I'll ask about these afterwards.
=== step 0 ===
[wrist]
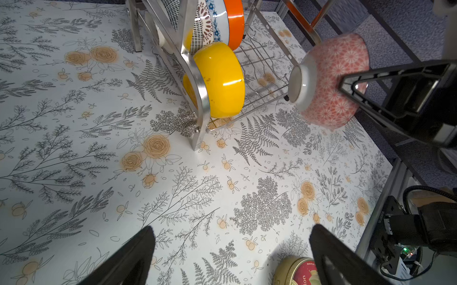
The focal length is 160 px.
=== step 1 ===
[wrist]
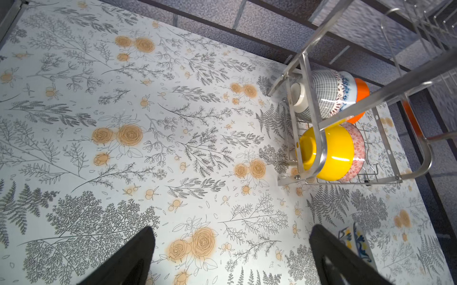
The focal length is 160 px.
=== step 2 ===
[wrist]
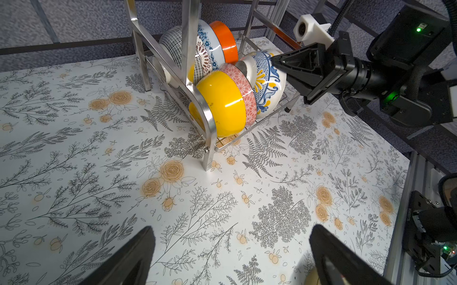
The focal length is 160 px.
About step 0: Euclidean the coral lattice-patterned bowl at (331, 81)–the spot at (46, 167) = 364 mm
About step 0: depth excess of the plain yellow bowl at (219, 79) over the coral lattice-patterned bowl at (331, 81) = 36 mm
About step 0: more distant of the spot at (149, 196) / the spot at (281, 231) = the spot at (281, 231)
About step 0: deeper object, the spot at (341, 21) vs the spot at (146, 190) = the spot at (341, 21)
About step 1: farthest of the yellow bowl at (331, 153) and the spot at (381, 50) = the spot at (381, 50)
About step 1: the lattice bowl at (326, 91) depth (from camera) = 319 mm
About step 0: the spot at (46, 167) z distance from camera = 208 mm
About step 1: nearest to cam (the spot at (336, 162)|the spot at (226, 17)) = the spot at (336, 162)
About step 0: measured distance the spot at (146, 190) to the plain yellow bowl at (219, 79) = 187 mm
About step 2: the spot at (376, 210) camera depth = 380 mm
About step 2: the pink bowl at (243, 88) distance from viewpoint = 254 mm
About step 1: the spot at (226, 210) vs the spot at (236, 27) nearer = the spot at (226, 210)
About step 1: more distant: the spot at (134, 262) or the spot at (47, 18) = the spot at (47, 18)
